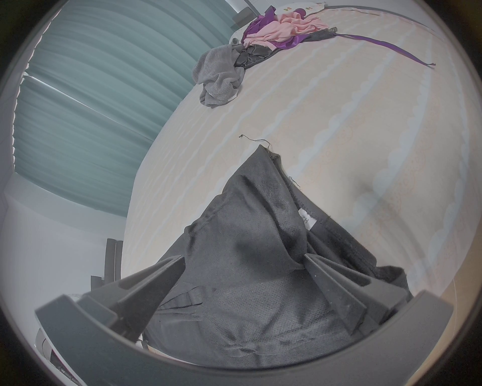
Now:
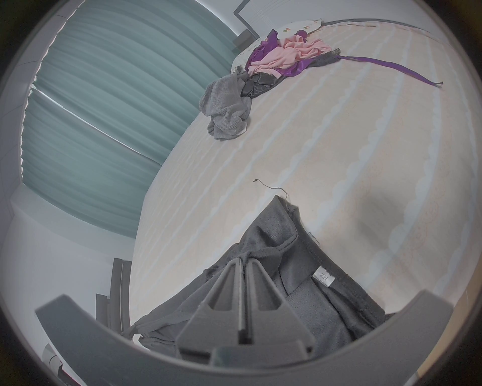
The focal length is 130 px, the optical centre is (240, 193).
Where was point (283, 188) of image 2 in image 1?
[266, 139]
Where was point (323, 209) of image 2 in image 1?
[304, 155]
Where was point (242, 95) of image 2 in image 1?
[235, 65]
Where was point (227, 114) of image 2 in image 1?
[218, 79]
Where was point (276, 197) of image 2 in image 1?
[260, 146]
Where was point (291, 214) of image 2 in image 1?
[273, 161]
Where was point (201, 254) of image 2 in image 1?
[186, 213]
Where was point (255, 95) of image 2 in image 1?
[248, 65]
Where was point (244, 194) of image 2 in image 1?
[229, 150]
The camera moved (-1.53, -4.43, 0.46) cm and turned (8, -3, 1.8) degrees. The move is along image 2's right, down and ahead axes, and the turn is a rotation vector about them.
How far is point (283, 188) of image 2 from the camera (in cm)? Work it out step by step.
Same point in image 1: (266, 139)
Lens distortion: small
Without the rotation = (266, 139) rotated by (-8, 3, -1.8) degrees = (270, 158)
Shift in y = 158 - 188 = -30 px
Pixels from centre = 158 - 193 = -35 px
Depth = (focal length * move down - pixels from centre * move ahead) / shift = (130 * (-4.43) - (-35) * 0.46) / (-30) = (-575.9 - (-16.1)) / (-30) = -559.8 / (-30) = 18.7 cm
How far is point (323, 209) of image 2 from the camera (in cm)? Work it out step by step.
Same point in image 1: (304, 155)
Lens distortion: too large to triangulate
Depth by eye ~ 13.2 cm
